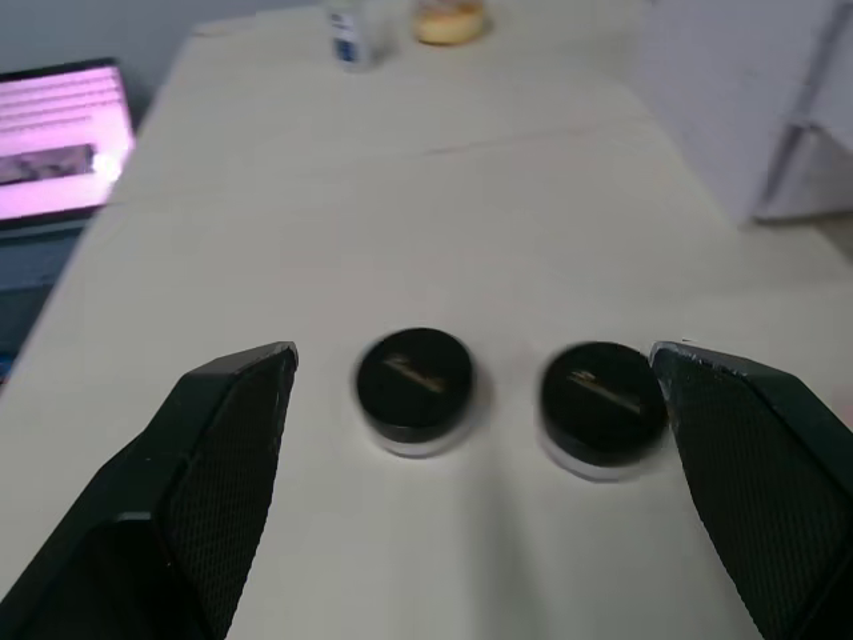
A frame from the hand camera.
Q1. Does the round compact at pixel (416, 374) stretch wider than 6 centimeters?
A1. No.

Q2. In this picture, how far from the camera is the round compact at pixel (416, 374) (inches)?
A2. 9 inches.

